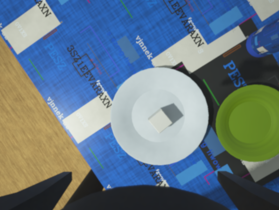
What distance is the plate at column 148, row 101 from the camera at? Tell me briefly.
The plate at column 148, row 101 sits 338 millimeters from the camera.
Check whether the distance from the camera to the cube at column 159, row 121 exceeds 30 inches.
No.
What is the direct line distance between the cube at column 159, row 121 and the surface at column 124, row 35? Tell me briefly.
The cube at column 159, row 121 and the surface at column 124, row 35 are 193 millimeters apart.
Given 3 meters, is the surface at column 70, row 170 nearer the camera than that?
Yes.
